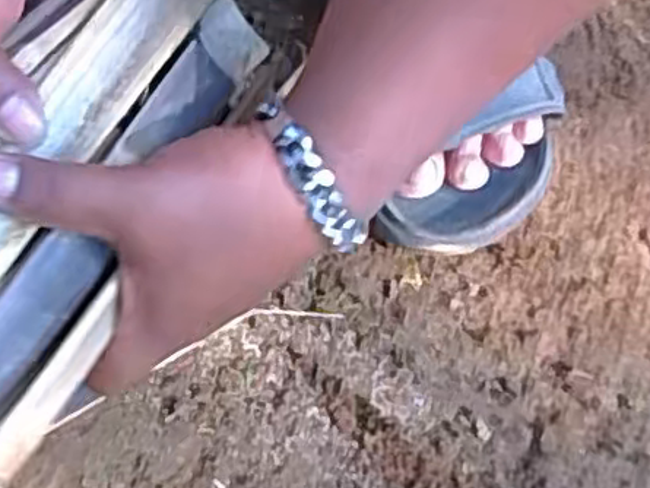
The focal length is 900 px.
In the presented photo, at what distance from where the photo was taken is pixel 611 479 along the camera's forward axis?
47.2cm

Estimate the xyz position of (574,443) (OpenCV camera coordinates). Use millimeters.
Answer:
(116, 99, 477)

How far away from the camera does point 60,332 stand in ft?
1.05

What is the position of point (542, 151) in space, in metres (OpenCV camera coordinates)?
(0.110, -0.049, 0.525)

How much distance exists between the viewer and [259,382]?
0.46 metres

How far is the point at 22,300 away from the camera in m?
0.31

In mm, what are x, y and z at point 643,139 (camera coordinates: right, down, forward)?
(176, -60, 578)

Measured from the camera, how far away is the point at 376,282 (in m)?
0.50

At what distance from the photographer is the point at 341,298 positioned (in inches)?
19.29

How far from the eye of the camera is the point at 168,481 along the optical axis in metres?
0.43

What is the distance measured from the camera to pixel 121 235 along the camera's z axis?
304 millimetres

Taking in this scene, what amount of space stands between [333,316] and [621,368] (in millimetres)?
147

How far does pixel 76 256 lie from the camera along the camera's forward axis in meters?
0.32
